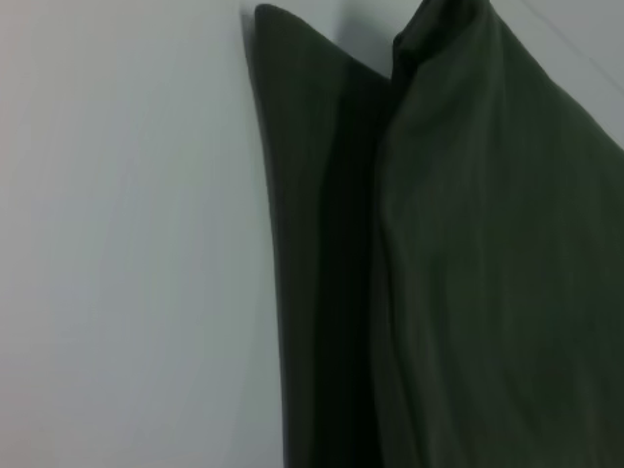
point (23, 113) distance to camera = 18.0 cm
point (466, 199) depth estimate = 29.4 cm
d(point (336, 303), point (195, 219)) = 5.1 cm
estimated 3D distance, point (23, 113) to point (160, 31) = 5.5 cm
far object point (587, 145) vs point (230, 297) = Point (587, 145)
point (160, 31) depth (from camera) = 22.1 cm
